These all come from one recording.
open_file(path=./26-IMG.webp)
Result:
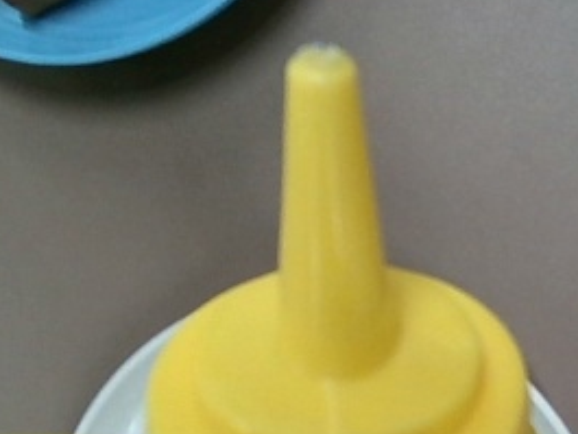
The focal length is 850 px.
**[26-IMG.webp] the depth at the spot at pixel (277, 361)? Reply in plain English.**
Around 8.0 centimetres.

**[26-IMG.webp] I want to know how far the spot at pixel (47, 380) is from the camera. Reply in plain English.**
Roughly 34.1 centimetres.

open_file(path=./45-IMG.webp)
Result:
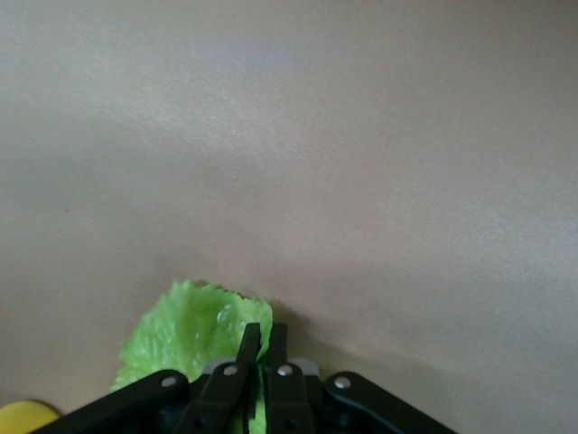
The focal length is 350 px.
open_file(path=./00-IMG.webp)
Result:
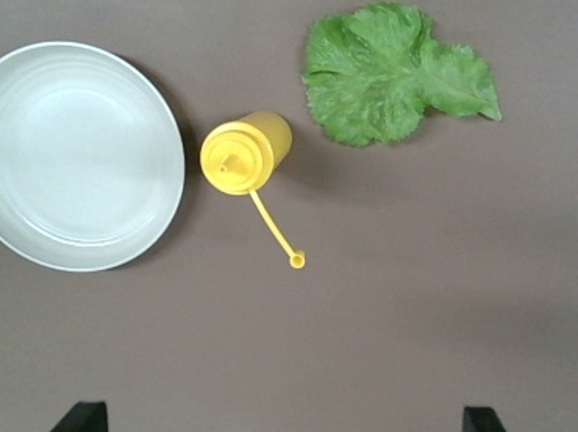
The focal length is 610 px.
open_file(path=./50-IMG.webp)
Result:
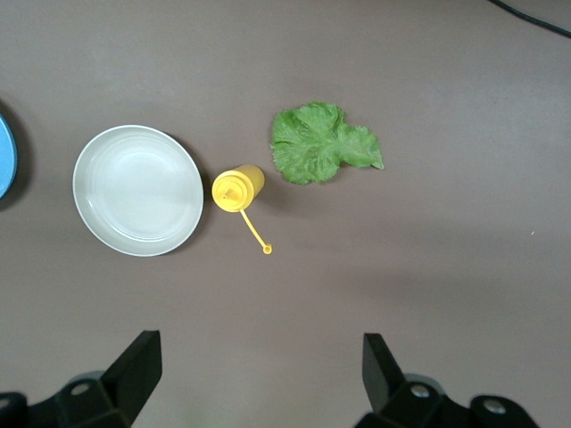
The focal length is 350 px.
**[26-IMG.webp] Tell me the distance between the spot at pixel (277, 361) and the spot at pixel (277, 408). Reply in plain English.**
Roughly 0.5 centimetres.

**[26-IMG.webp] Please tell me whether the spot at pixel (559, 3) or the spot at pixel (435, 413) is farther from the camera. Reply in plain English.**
The spot at pixel (559, 3) is more distant.

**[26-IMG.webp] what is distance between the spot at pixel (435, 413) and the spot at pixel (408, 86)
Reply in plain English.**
Somewhere around 23.9 centimetres.

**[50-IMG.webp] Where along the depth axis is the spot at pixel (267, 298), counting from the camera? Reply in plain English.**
It's roughly 57.0 centimetres from the lens.

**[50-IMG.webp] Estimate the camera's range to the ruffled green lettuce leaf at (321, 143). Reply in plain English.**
Estimated at 49.8 centimetres.

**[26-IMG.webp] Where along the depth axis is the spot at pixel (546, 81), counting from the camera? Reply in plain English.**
Approximately 28.8 centimetres.

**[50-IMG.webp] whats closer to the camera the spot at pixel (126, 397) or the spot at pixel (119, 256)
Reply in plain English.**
The spot at pixel (126, 397) is closest.

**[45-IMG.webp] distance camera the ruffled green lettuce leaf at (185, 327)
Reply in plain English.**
I'd estimate 16.2 centimetres.

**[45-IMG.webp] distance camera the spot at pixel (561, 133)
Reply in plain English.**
15.0 centimetres or so.

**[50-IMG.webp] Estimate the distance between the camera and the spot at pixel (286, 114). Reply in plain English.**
Roughly 49.3 centimetres from the viewpoint.

